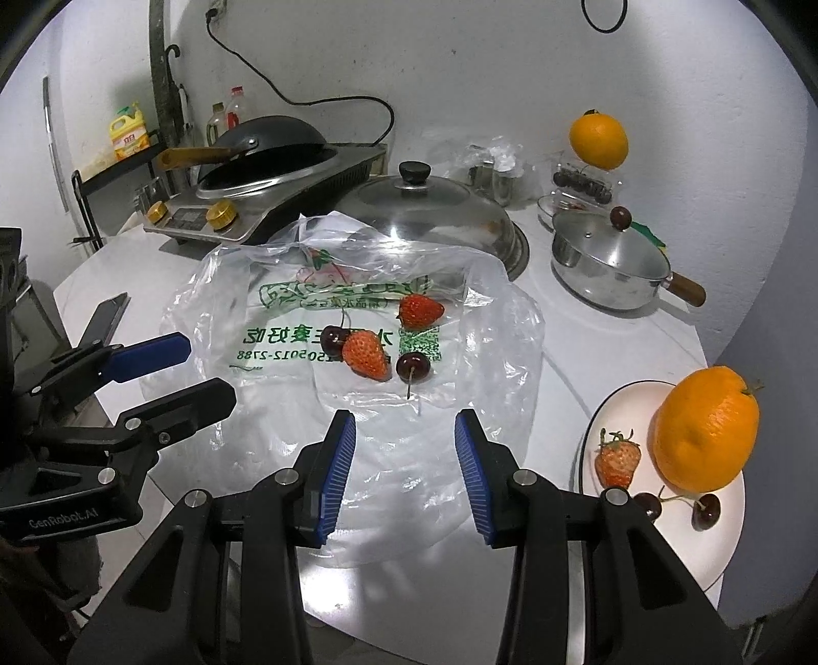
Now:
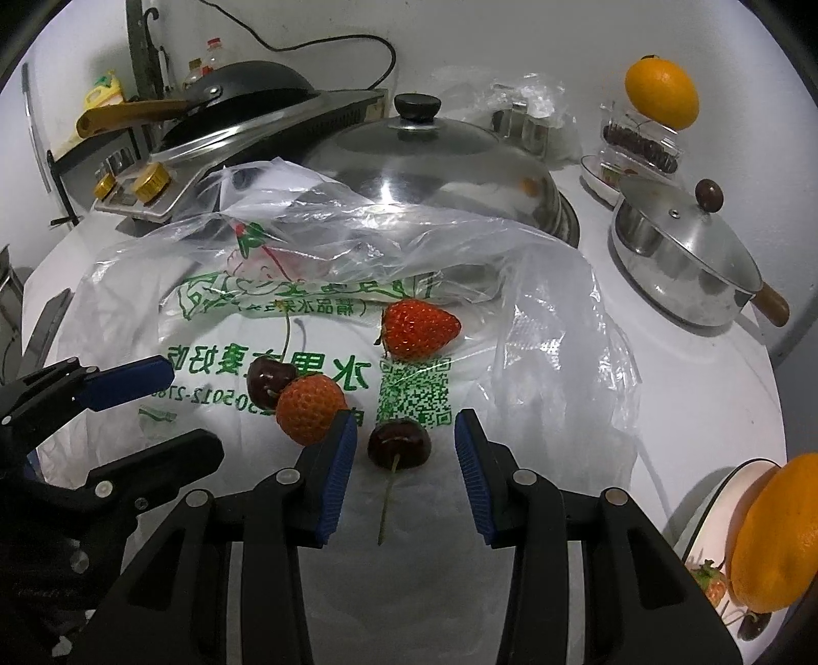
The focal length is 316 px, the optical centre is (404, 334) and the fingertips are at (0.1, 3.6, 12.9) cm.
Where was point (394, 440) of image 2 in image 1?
[411, 359]
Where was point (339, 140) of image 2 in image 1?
[358, 195]
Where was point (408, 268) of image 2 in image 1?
[413, 274]
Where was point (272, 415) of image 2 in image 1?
[337, 358]
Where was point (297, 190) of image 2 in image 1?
[348, 232]
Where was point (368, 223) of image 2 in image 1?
[392, 251]
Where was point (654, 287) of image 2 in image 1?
[581, 286]
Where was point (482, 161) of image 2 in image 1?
[459, 210]
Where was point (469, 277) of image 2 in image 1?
[448, 282]
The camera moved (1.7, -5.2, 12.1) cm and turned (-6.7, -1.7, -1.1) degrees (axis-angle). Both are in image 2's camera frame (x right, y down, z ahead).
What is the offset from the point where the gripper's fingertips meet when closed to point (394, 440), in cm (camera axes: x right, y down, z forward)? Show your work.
In image 1: (411, 359)
Lens distortion: small
With the camera's turn undone = (411, 359) rotated by (6.7, 1.7, 1.1) degrees = (420, 322)
Shift in y = 322 - 440 = -118 px
Pixels from centre = 322 - 334 = -12 px
Depth = (focal length · move down - pixels from centre · move ahead) / shift = (316 · (-5.2) - (-12) · 12.1) / (-118) = (-1643.2 - (-145.2)) / (-118) = -1498 / (-118) = 12.7 cm
Right of the camera = (x - centre x) · depth / focal length = (394 - 404) · 12.7 / 316 = -0.4 cm
Down from the camera = (y - centre y) · depth / focal length = (440 - 334) · 12.7 / 316 = 4.3 cm
Offset = (right, down, depth) - fingertips = (-0.4, 4.3, 12.7) - (0.1, 3.6, 12.9) = (-0.5, 0.7, -0.2) cm
Between the fingers? yes
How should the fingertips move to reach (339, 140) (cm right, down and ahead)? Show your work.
In image 1: (358, 195)
Lens distortion: too large to triangulate
Depth by eye ≈ 24.6 cm
Right of the camera ≈ -6.0 cm
Down from the camera ≈ -17.8 cm
Offset = (right, down, depth) - fingertips = (-6.0, -17.8, 24.6) - (0.1, 3.6, 12.9) = (-6.1, -21.4, 11.7) cm
Between the fingers? no
